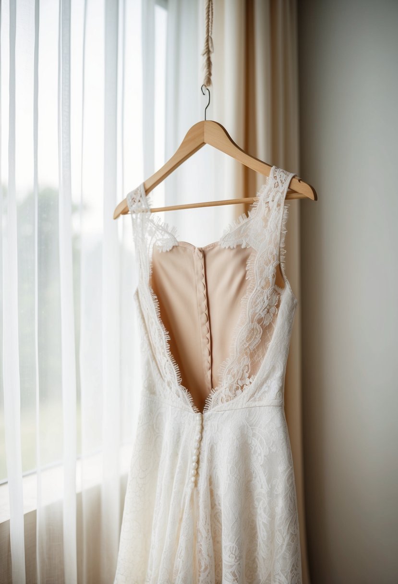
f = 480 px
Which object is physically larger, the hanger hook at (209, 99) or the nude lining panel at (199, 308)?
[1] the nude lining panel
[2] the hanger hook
[1] the nude lining panel
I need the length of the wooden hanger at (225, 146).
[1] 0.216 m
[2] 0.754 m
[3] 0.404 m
[3] 0.404 m
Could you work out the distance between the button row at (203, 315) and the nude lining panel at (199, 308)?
0.018 m
